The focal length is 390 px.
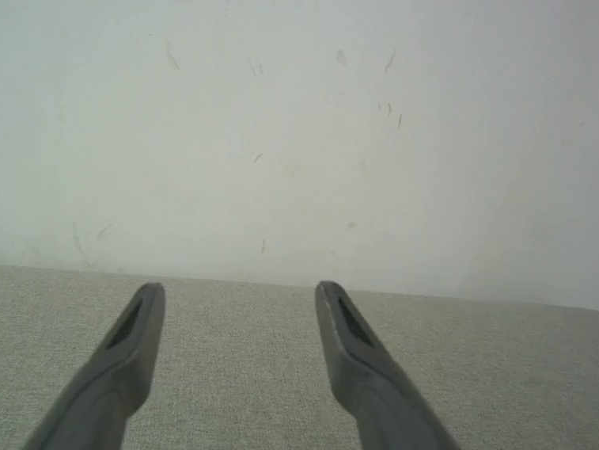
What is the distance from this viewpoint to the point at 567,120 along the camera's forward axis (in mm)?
588

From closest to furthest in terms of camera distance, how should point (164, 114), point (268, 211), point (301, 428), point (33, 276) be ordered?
1. point (301, 428)
2. point (33, 276)
3. point (164, 114)
4. point (268, 211)

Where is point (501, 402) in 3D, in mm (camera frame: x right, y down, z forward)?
(160, 142, 320)

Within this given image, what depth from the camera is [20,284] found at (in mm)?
352

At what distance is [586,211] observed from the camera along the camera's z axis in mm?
667

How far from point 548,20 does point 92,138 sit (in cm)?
59.5

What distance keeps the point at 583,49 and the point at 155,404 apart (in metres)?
0.659

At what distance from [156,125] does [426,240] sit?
43.2 centimetres

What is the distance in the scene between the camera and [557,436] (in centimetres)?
29.6

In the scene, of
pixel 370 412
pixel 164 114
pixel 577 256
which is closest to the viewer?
pixel 370 412

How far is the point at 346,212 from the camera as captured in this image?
580 millimetres

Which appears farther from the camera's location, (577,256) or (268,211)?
(577,256)

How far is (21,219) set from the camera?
0.486 meters

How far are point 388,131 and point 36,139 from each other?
1.491 ft

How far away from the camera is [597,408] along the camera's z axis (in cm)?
33.6

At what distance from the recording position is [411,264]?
64.4 cm

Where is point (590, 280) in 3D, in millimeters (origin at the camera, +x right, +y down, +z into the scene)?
(517, 99, 735)

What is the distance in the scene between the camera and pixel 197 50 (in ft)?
1.466

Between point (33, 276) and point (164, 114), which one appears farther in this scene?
point (164, 114)

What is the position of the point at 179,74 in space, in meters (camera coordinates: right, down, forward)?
(-0.144, -0.180, 0.454)

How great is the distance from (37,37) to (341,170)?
1.322 feet

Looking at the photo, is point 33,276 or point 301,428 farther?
point 33,276

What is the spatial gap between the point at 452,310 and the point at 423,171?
0.686 feet
